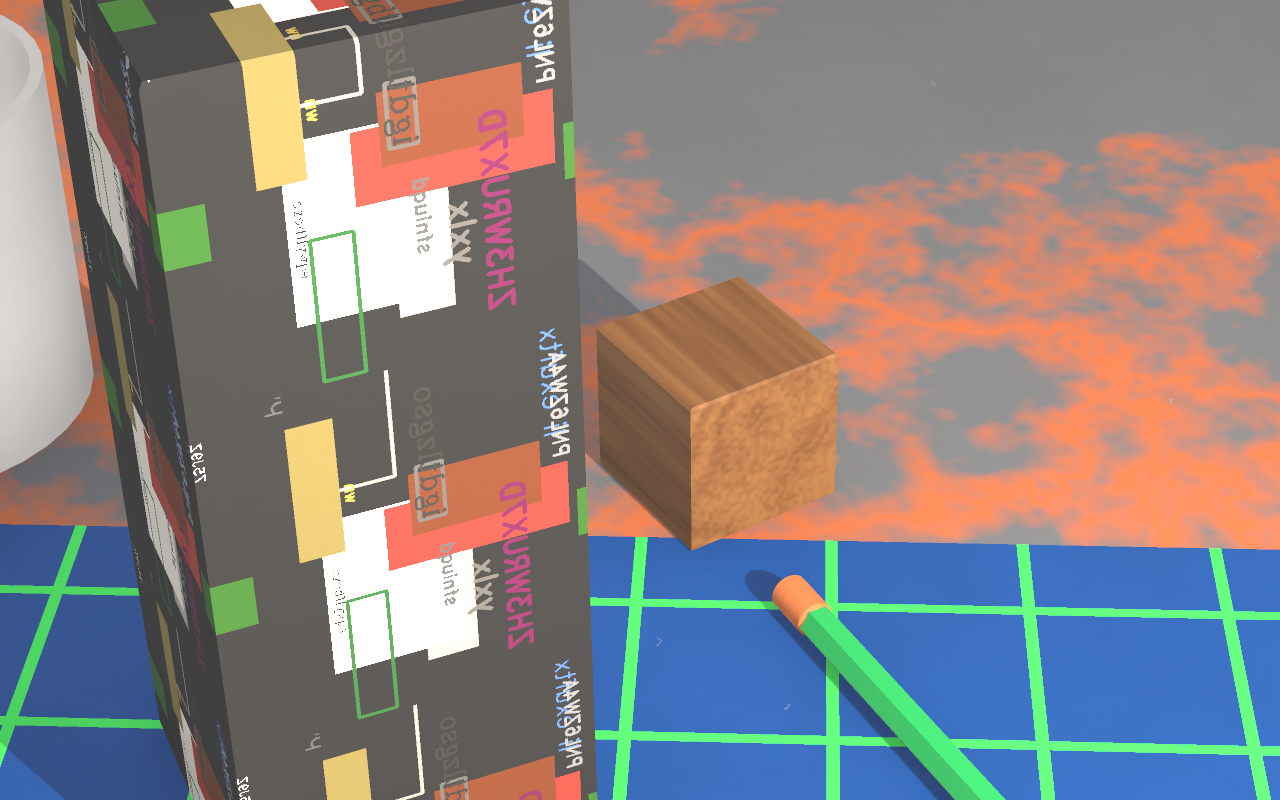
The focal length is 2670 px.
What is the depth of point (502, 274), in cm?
44.2
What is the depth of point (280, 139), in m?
0.41
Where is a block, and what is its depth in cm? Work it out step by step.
Location: (717, 411)
Endpoints: (679, 298), (760, 522)
Size in pixels = √((760 − 679)² + (522 − 298)²) = 238 px
True size ≈ 5.5 cm
Depth = focal length × true size ÷ size in pixels = 2670 × 5.5 ÷ 238 = 61.7 cm
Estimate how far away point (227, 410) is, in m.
0.43
